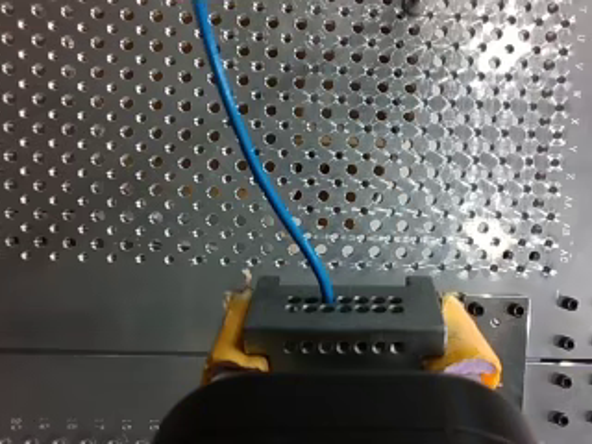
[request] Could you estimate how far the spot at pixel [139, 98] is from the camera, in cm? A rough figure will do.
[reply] around 40 cm
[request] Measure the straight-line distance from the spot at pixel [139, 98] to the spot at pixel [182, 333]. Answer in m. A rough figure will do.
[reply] around 0.17 m
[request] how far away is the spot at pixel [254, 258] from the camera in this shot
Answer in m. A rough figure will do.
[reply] around 0.41 m
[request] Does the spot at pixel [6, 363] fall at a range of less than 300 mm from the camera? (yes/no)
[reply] no
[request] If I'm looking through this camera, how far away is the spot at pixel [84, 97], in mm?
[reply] around 404 mm
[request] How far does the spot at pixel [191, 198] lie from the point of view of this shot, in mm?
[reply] around 408 mm
